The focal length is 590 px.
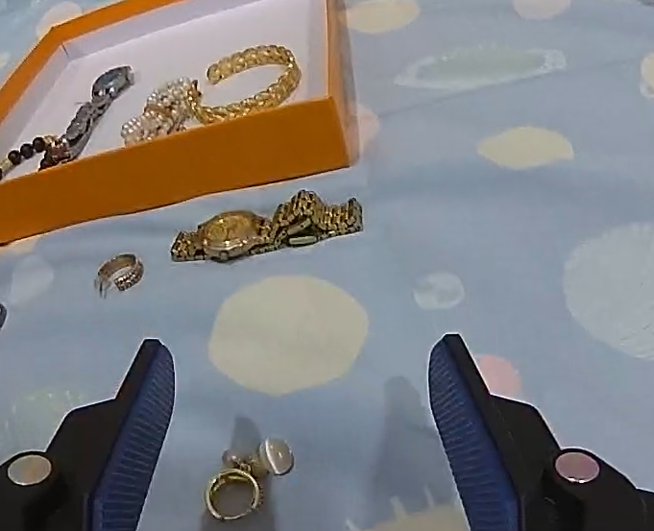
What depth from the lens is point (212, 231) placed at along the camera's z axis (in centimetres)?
20.9

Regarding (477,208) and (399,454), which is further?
(477,208)

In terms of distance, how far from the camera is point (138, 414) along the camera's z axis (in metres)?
0.098

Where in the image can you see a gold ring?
(233, 491)

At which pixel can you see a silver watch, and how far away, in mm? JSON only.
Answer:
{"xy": [97, 105], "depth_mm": 310}

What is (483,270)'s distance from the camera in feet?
0.561

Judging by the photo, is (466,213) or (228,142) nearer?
(466,213)

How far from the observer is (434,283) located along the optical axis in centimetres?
17.3

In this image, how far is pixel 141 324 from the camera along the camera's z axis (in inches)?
7.55

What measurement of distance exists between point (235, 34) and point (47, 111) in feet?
0.425

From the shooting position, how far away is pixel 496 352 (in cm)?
15.2

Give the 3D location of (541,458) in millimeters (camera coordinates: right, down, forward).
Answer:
(32, 29, 82)

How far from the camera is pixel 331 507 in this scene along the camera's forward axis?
0.135 m

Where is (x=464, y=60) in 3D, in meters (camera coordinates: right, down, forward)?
(0.062, -0.090, 0.250)

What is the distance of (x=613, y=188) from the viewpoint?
0.177 m

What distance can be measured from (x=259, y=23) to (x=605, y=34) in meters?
0.202

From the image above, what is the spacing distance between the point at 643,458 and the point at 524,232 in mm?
80

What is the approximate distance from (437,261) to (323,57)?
15.3 cm

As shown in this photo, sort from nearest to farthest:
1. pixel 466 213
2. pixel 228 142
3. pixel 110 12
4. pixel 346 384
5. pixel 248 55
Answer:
pixel 346 384, pixel 466 213, pixel 228 142, pixel 248 55, pixel 110 12
